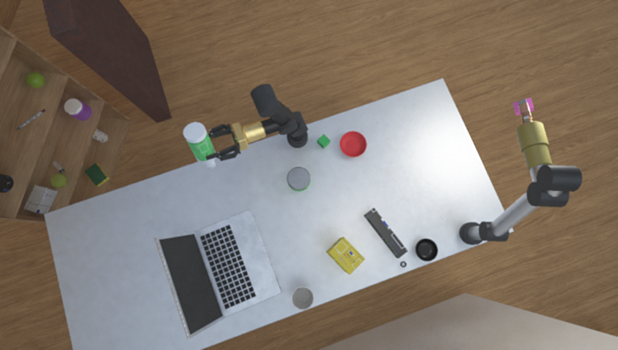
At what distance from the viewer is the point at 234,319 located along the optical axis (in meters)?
1.23

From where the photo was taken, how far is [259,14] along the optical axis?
2298mm

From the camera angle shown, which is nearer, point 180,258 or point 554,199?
point 554,199

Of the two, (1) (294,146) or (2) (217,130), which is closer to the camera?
(2) (217,130)

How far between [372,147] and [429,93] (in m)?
0.31

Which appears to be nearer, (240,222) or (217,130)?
(217,130)

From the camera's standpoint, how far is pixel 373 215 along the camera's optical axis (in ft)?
4.15

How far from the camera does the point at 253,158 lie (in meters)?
1.34

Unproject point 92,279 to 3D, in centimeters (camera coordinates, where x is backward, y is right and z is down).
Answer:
(-125.8, -75.0, 36.3)

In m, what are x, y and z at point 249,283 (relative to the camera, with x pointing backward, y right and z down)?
(-1.243, -0.204, 0.372)

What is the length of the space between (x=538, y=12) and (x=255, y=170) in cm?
217.0

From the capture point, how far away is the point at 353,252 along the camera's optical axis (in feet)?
3.62

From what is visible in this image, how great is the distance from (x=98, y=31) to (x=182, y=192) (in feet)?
2.51

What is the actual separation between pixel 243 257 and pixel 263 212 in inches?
6.77

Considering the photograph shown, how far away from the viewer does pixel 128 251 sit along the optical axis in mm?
1276

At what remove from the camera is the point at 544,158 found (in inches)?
35.10

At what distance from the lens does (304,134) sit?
52.18 inches
